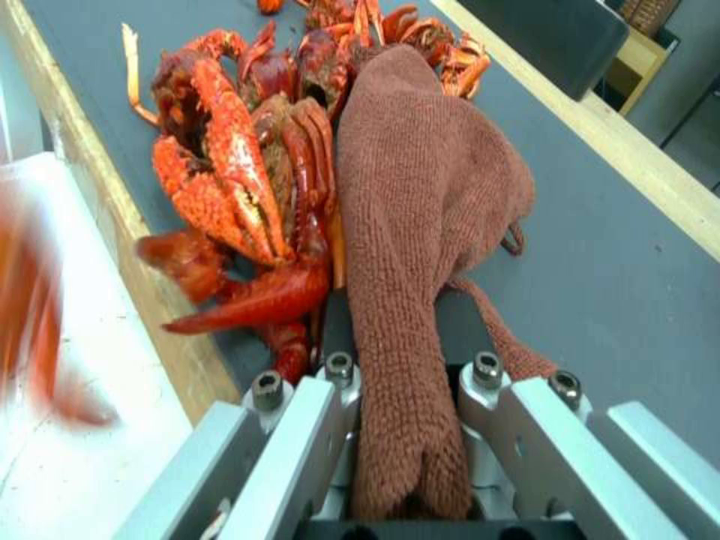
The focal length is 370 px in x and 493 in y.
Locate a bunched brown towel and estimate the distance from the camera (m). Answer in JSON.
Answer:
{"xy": [419, 226], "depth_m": 0.109}

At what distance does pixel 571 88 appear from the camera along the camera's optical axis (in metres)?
0.477

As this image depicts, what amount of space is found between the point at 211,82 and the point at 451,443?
0.108 meters

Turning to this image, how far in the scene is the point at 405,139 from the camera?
0.405 ft

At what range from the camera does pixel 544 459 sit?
6.8cm

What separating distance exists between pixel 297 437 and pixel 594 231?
24.3cm

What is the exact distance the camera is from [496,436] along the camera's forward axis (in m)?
0.083

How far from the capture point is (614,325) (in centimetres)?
18.5

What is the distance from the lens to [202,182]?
10.5 centimetres

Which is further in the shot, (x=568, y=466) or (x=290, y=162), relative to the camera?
(x=290, y=162)

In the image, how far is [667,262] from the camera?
25.8 cm

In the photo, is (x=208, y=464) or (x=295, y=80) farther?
(x=295, y=80)

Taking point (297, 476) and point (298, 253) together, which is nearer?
point (297, 476)

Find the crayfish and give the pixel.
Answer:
(239,187)

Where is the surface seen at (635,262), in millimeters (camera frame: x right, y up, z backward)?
(177, 6, -234)

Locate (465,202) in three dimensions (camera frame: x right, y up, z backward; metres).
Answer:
(0.038, 0.019, -0.132)

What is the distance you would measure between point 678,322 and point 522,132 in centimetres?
15.2

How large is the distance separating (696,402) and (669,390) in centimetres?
1.6

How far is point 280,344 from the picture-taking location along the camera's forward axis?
0.108 meters
